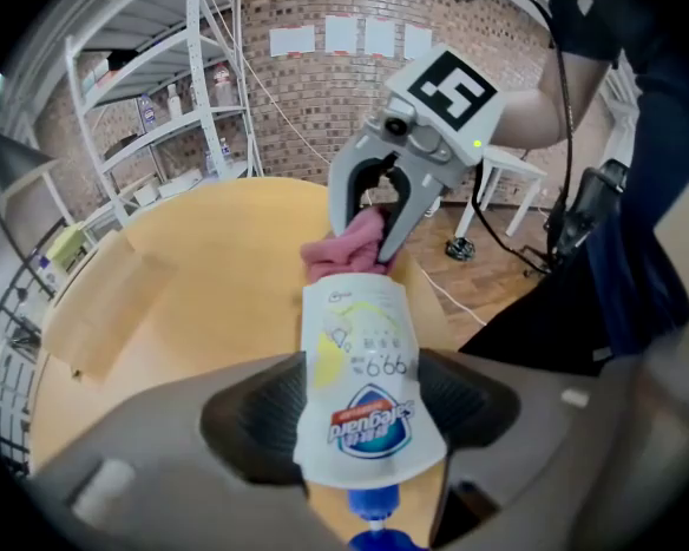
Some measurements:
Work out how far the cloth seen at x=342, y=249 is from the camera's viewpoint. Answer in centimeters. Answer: About 12.3 centimeters.
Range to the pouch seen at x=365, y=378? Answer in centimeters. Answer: I'd say 8.2 centimeters.
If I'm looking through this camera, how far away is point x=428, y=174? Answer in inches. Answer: The camera is 4.6 inches from point x=428, y=174.
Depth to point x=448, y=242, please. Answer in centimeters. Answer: Looks like 126.4 centimeters.
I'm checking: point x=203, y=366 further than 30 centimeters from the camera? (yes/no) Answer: no
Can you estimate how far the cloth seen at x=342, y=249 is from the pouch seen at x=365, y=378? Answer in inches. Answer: Looks like 3.2 inches.
